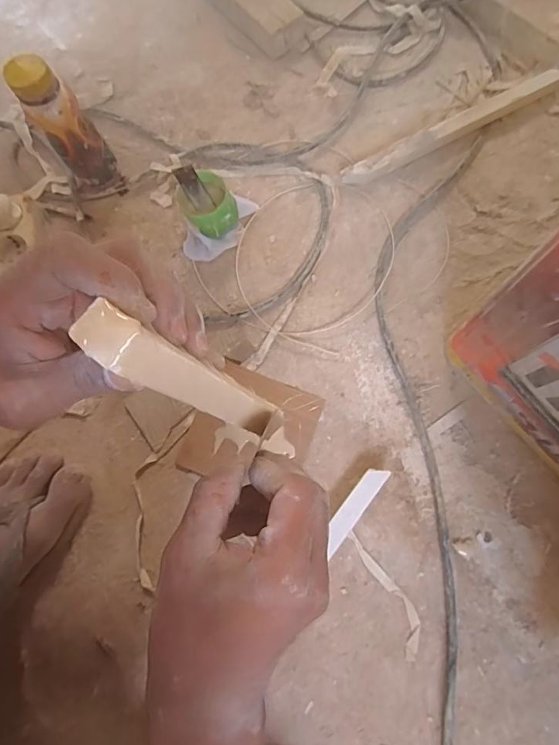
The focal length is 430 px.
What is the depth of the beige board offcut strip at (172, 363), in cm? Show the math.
Edges: (78, 318), (264, 433)
True size ≈ 11.4 cm
Size in the image = √((264 - 78)² + (433 - 318)²) = 219 px
Distance from the camera = focal length · true size / size in the image = 430 · 11.4 / 219 = 22.4 cm
